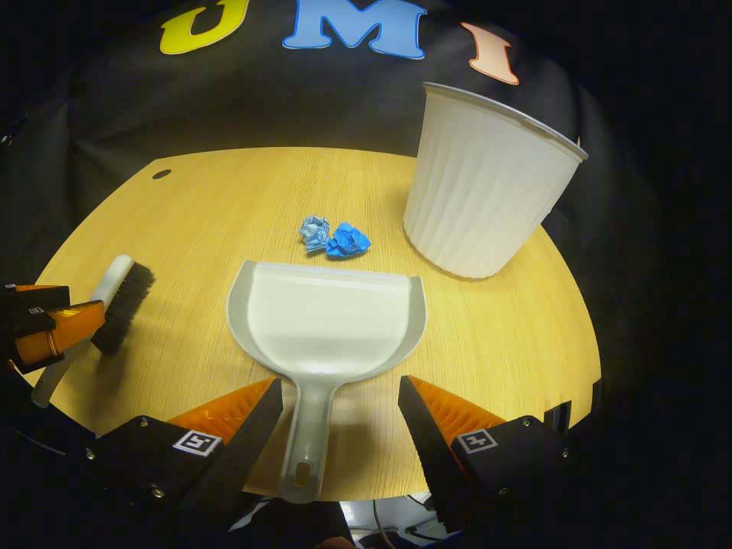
the spot at (266, 163) range from camera	441 mm.
the spot at (289, 135) z-depth	457 mm.
the spot at (221, 204) or the spot at (307, 280) farther away	The spot at (221, 204).
depth of the spot at (275, 173)	419 mm.
real distance the spot at (266, 163) to the spot at (307, 280)	351 mm.
further back: the spot at (189, 232) or the spot at (354, 162)	The spot at (354, 162).
